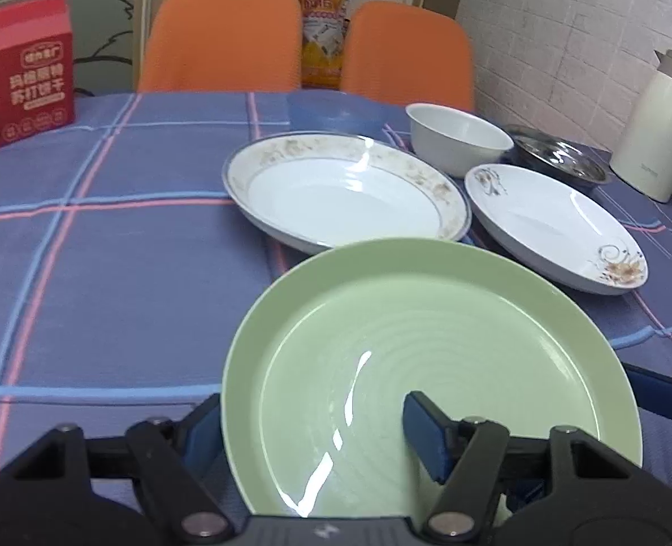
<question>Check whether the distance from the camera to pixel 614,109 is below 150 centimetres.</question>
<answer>yes</answer>
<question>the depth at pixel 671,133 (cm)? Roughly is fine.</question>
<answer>about 49 centimetres</answer>
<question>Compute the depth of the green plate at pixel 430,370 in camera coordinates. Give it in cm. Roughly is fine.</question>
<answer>about 17 centimetres</answer>
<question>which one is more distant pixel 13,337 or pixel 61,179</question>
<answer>pixel 61,179</answer>
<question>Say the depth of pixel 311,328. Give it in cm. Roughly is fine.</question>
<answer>about 17 centimetres</answer>
